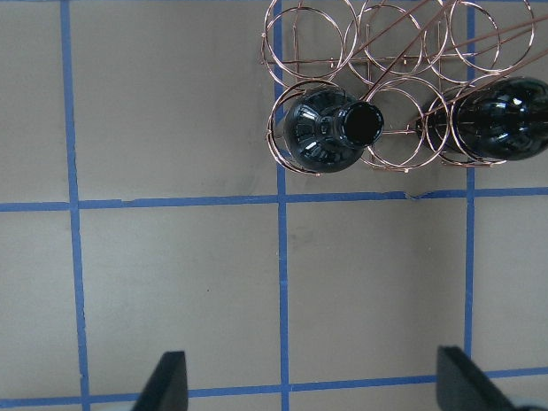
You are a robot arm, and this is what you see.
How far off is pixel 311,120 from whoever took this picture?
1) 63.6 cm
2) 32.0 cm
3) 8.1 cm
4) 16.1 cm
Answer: 2
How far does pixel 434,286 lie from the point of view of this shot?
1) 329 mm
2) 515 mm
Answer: 2
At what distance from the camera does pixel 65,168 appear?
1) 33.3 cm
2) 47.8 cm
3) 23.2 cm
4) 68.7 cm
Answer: 2
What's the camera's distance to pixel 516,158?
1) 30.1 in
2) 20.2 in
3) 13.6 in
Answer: 3
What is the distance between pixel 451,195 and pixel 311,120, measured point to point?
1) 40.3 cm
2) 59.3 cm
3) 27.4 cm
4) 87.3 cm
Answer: 3
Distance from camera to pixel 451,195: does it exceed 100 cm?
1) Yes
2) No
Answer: 2
